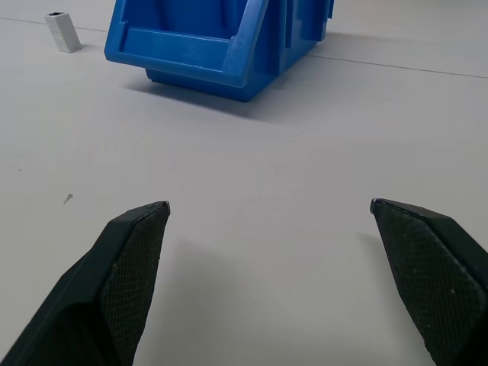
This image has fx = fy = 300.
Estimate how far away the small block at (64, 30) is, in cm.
30.0
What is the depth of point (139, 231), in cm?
7.6
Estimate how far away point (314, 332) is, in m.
0.10
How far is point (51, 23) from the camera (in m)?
0.30
